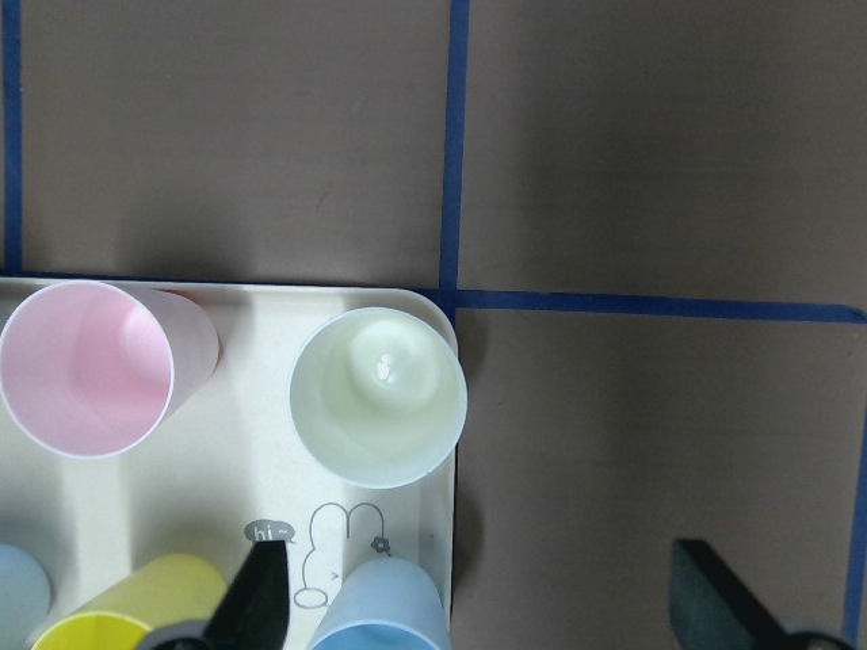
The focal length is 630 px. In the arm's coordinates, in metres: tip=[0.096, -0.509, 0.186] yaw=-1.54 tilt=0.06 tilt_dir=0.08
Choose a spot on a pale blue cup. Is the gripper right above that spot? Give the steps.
Pale blue cup: pixel (386, 608)
Where the gripper would land: (463, 409)
Error right in the image ≈ -0.039 m
Error up in the image ≈ -0.080 m
Image right, in the arm's axes = (cos(yaw), sin(yaw)) = (cos(-1.54), sin(-1.54)) = (0.031, -1.000)
Image up, in the arm's axes = (-sin(yaw), cos(yaw)) = (1.000, 0.031)
Move = error right × image right + error up × image up = -0.039 × (0.031, -1.000) + (-0.080) × (1.000, 0.031) = (-0.081, 0.037) m
Goal = tip + move = (0.096, -0.509) + (-0.081, 0.037) = (0.015, -0.472) m
Length of the move = √((-0.081)² + 0.037²) = 0.089 m
Lined up (within 0.02 m)? 0.089 ≥ 0.02, so no
